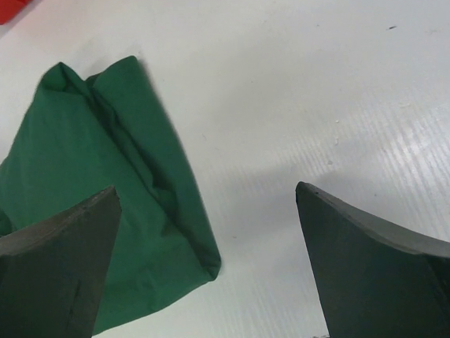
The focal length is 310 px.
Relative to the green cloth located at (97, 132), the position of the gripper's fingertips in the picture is lower.
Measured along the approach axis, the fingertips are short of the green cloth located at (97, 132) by 10.1 cm.
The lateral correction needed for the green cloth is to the left.
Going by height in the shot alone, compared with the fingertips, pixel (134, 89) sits higher.
